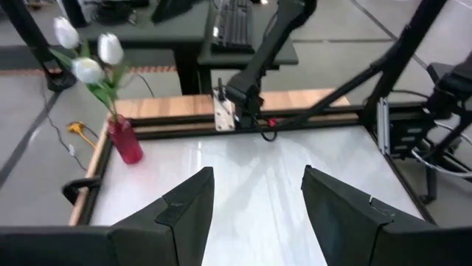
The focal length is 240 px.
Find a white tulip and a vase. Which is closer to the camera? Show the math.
White tulip: pixel (110, 50), depth: about 35.9 cm
Vase: pixel (120, 130), depth: about 52.3 cm
Compare the depths: 35.9 < 52.3
Closer to the camera: white tulip
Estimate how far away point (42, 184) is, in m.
1.504
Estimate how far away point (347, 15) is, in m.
3.311
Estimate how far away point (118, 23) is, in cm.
80.4
